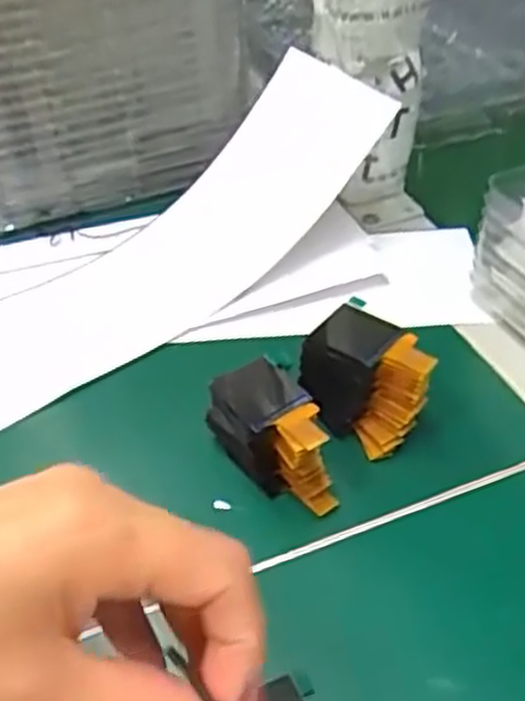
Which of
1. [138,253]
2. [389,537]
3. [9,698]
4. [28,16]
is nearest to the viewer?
[9,698]

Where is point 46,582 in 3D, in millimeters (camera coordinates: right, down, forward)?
(-49, 53, 174)

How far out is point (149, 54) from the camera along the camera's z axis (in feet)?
1.470

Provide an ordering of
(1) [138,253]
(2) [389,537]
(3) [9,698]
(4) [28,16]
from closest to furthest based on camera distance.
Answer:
(3) [9,698] < (2) [389,537] < (4) [28,16] < (1) [138,253]

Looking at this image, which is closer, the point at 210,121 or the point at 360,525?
the point at 360,525

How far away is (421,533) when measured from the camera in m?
0.307

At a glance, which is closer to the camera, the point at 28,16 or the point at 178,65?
the point at 28,16

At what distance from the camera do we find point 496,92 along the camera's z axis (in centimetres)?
53.6

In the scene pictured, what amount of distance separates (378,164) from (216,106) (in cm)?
10.0

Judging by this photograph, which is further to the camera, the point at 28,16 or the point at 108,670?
the point at 28,16

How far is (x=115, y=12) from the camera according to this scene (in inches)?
16.86

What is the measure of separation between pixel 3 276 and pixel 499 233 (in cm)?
26.3

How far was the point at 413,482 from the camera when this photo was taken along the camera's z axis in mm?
322

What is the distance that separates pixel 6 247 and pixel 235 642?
0.330 m

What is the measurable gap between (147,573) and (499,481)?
187 mm

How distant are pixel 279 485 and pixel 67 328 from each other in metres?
0.185

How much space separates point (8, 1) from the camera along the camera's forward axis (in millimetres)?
403

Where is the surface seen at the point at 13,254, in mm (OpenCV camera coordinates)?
(-140, -52, 455)

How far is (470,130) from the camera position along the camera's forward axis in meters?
0.558

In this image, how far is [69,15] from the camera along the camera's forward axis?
41.9 centimetres

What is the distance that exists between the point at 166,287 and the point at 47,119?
4.27 inches

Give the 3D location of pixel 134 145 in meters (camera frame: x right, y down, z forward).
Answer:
(-0.074, -0.117, 0.472)

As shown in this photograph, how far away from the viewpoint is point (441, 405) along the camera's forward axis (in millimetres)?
348
